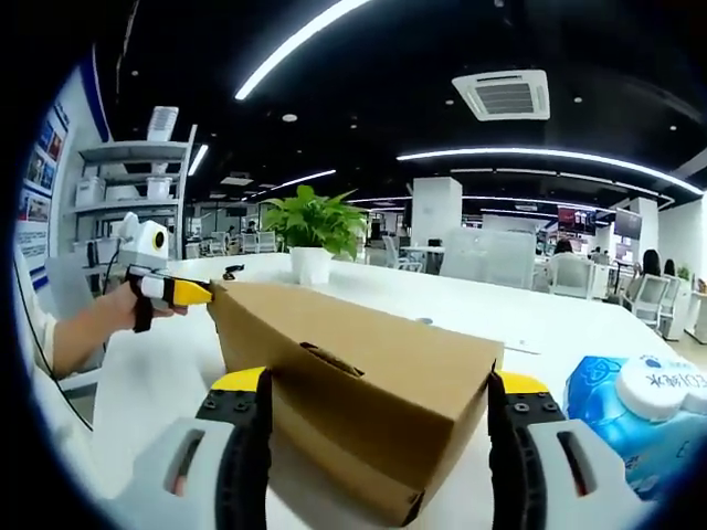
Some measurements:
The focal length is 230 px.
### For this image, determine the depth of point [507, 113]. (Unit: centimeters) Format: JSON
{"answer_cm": 184.0}

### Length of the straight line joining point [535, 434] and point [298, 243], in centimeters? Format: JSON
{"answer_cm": 75.3}

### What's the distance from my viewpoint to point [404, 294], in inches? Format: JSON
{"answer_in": 27.7}

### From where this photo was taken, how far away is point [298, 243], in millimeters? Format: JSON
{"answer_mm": 728}

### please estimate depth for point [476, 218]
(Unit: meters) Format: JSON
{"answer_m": 5.277}

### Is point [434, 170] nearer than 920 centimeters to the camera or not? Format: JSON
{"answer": true}

